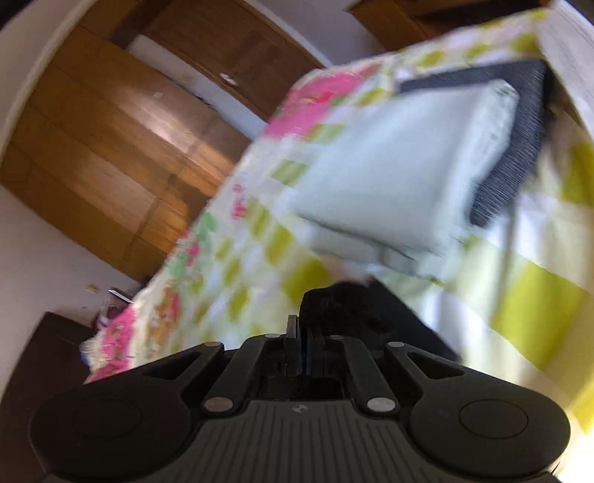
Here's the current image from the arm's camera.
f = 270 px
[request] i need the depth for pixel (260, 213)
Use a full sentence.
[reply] Looking through the camera, pixel (260, 213) is about 22 inches away.
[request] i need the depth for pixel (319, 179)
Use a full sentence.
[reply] Looking through the camera, pixel (319, 179) is about 11 inches away.
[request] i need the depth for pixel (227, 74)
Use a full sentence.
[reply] Looking through the camera, pixel (227, 74) is about 91 inches away.
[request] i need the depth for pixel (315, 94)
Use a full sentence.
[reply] Looking through the camera, pixel (315, 94) is about 32 inches away.
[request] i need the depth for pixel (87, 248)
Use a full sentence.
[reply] Looking through the camera, pixel (87, 248) is about 82 inches away.
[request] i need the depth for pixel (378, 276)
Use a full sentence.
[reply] Looking through the camera, pixel (378, 276) is about 10 inches away.
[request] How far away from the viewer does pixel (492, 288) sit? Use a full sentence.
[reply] The camera's distance to pixel (492, 288) comes out to 6 inches.
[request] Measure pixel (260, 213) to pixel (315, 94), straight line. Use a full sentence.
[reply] The estimated distance from pixel (315, 94) to pixel (260, 213) is 21 inches.
